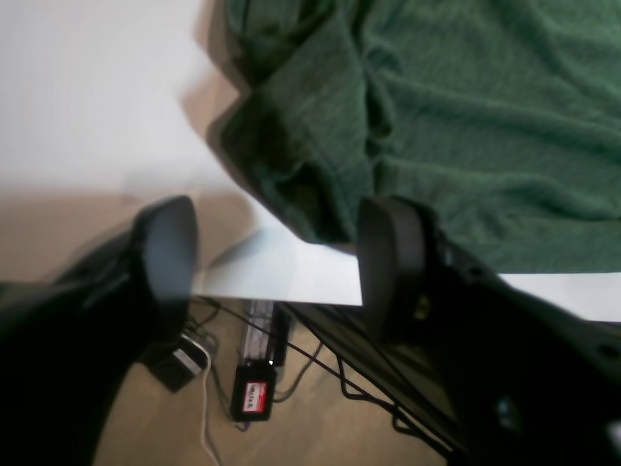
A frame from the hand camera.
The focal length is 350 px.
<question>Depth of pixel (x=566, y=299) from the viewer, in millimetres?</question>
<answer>around 225 mm</answer>
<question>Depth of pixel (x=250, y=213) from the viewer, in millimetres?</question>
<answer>around 141 mm</answer>
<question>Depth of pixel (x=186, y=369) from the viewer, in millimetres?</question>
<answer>around 840 mm</answer>
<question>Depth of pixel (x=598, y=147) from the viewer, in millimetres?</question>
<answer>around 224 mm</answer>
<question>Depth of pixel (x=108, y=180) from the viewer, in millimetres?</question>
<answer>around 119 mm</answer>
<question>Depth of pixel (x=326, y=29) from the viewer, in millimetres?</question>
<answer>around 138 mm</answer>
